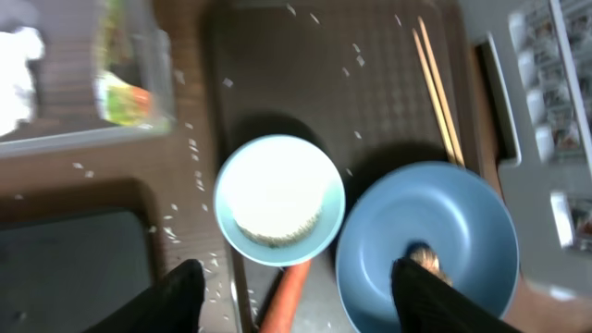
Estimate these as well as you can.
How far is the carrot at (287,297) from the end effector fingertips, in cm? Roughly 23.2 centimetres.
